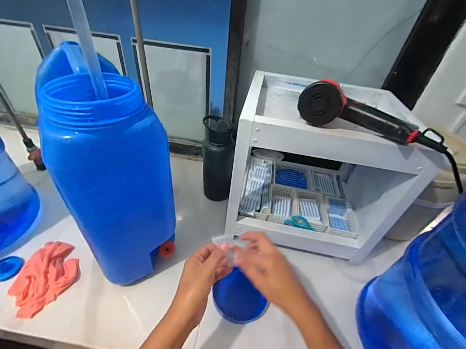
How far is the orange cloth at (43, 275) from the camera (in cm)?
51.1
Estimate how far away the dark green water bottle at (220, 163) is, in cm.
68.1
